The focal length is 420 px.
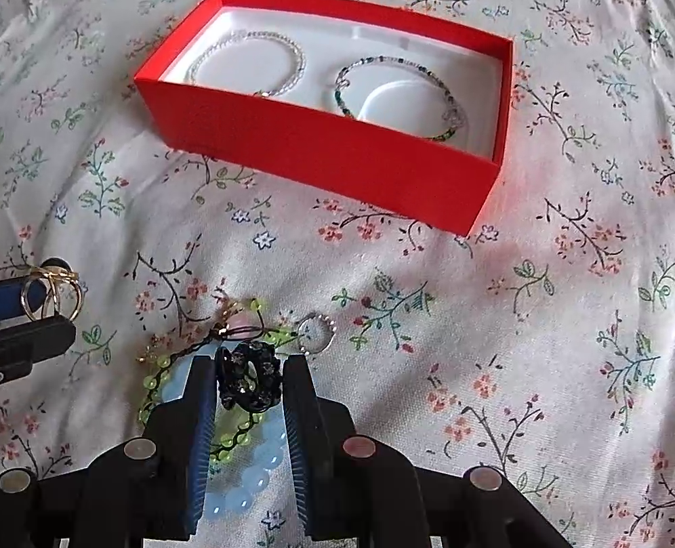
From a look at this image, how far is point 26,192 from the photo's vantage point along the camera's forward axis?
21.0 cm

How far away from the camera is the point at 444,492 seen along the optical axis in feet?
0.230

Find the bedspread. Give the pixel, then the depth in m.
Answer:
(568, 347), 0.169 m

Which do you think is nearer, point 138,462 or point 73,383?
point 138,462

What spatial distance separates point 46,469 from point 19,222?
0.502ft

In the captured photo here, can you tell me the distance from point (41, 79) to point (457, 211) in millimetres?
342

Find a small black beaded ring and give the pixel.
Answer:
(248,375)

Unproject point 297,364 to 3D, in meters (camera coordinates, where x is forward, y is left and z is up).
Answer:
(0.114, 0.011, -0.025)

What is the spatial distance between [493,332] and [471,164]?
7.1 cm

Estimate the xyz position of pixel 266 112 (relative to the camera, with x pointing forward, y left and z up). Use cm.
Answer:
(17.3, 3.0, 7.2)

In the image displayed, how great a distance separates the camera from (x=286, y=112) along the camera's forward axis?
167mm

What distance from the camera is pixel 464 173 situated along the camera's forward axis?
16.1 centimetres

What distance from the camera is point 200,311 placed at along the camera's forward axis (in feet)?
0.597

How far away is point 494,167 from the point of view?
15.1 cm

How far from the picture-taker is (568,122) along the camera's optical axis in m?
0.226

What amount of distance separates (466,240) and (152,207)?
0.539 feet

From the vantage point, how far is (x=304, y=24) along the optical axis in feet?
0.694

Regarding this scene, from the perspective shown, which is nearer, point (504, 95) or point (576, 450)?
point (576, 450)

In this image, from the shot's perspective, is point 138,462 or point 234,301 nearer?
point 138,462
